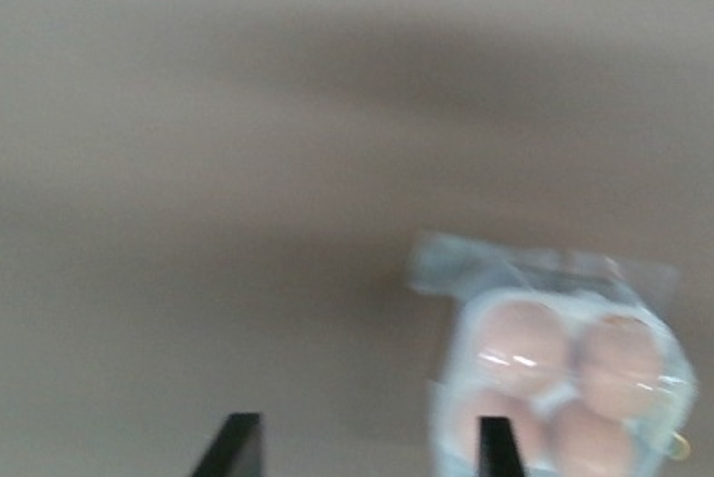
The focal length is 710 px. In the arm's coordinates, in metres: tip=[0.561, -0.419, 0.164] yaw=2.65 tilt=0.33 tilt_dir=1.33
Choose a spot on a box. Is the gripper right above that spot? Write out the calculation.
Box: pixel (561, 397)
Spot straight below the gripper: (356, 176)
Error right in the image ~ 0.090 m
Error up in the image ~ -0.103 m
Image right, in the arm's axes = (cos(yaw), sin(yaw)) = (cos(2.65), sin(2.65)) = (-0.882, 0.472)
Image up, in the arm's axes = (-sin(yaw), cos(yaw)) = (-0.472, -0.882)
Move = error right * image right + error up * image up = 0.090 * (-0.882, 0.472) + (-0.103) * (-0.472, -0.882) = (-0.031, 0.133) m
Goal = tip + move = (0.561, -0.419) + (-0.031, 0.133) = (0.530, -0.286) m
Distance to move = sqrt((-0.031)**2 + 0.133**2) = 0.137 m
Lined up (within 0.02 m)? 0.137 >= 0.02, so no
